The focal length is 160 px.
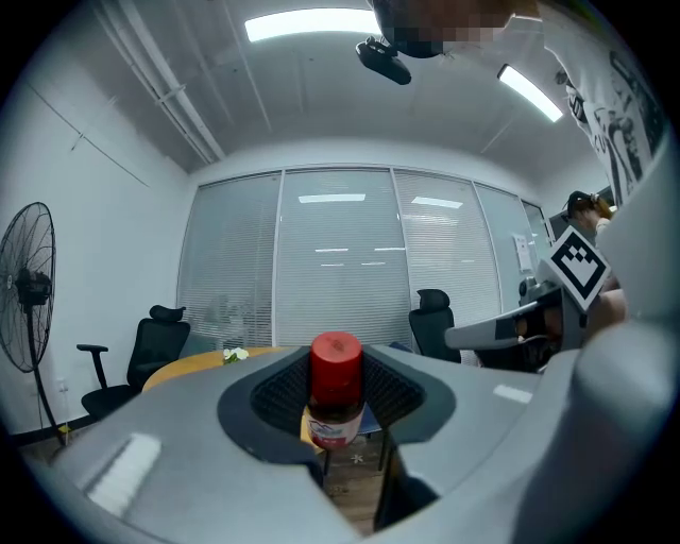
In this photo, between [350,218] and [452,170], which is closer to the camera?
[350,218]

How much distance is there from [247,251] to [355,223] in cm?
98.4

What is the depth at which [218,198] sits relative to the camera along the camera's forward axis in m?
1.395

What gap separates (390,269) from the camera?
129.7 cm

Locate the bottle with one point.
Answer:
(335, 392)

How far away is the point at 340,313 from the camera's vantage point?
1.223 m

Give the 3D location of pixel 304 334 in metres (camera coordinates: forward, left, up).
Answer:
(1.189, 0.257, -0.501)

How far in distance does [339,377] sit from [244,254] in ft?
4.806

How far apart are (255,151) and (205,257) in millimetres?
1328

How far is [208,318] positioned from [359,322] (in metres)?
1.328

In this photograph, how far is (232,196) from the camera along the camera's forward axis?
4.592ft

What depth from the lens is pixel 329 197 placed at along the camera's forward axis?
1.407 meters

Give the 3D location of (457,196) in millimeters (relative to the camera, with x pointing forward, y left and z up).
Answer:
(1472, -1357, 840)

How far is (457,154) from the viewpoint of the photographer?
63.05 inches

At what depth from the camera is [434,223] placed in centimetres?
138.7

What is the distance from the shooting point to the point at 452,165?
1552mm

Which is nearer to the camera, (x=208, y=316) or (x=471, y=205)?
(x=208, y=316)

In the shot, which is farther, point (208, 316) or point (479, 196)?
point (479, 196)
